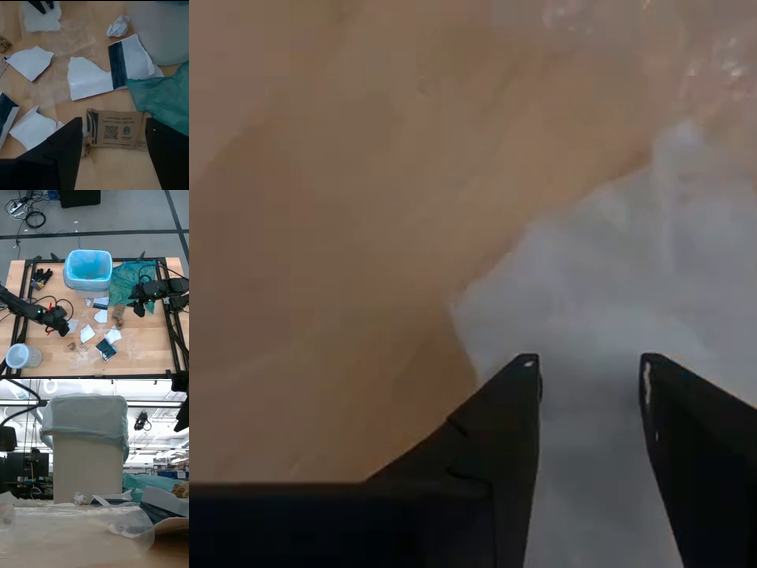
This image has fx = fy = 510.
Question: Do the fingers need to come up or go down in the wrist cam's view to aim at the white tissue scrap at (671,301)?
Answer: It's up.

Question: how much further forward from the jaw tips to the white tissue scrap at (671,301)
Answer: 17 mm from the fingertips.

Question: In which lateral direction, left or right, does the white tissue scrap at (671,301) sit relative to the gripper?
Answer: It's right for the white tissue scrap at (671,301).

